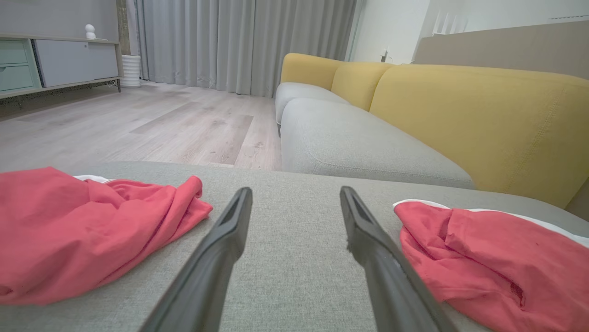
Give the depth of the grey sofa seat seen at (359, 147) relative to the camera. ~0.691 m
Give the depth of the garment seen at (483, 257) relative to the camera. ~0.204 m
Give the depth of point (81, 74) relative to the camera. ~1.816 m
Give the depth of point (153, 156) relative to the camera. ~1.189 m
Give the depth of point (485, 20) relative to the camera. ~1.380 m
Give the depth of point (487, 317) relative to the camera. ~0.187 m
